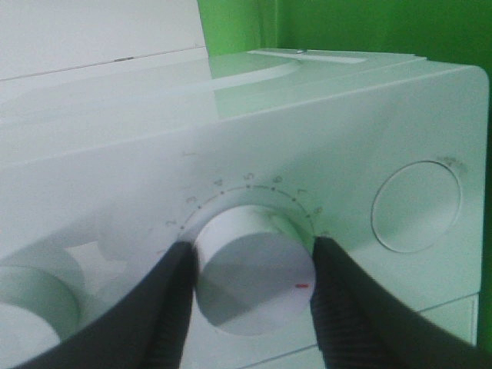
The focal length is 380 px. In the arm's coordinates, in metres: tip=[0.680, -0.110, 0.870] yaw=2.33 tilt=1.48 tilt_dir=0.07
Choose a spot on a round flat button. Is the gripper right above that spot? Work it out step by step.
Round flat button: at (415, 207)
Going straight down, the gripper lands at: (246, 270)
Error right in the image ≈ -0.013 m (as if seen from straight overhead; perspective puts the point's pixel right of the landing spot)
Error up in the image ≈ -0.003 m
Image right, in the arm's axes = (cos(yaw), sin(yaw)) = (cos(2.33), sin(2.33)) = (-0.688, 0.725)
Image up, in the arm's axes = (-sin(yaw), cos(yaw)) = (-0.725, -0.688)
Move = error right * image right + error up * image up = -0.013 * (-0.688, 0.725) + (-0.003) * (-0.725, -0.688) = (0.011, -0.007) m
New position = tip + move = (0.680, -0.110) + (0.011, -0.007) = (0.691, -0.117) m
Length of the move = sqrt(0.011^2 + (-0.007)^2) = 0.013 m
Lined up (within 0.02 m)? 0.013 < 0.02, so yes
